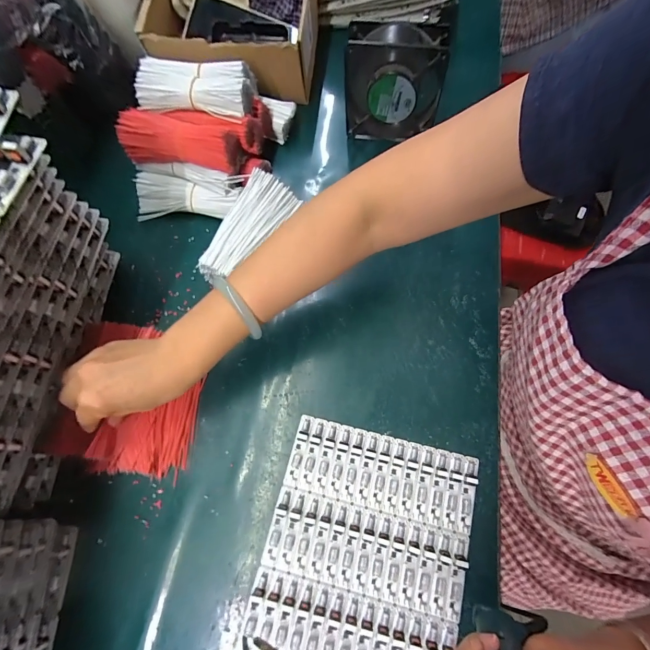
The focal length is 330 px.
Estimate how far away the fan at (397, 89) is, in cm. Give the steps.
Opposite edges: (397, 22), (397, 143)
Real size ≈ 15.5 cm
Size in pixels = 143 - 22 = 121 px
Distance = focal length · real size / size in pixels = 330 · 15.5 / 121 = 42.3 cm
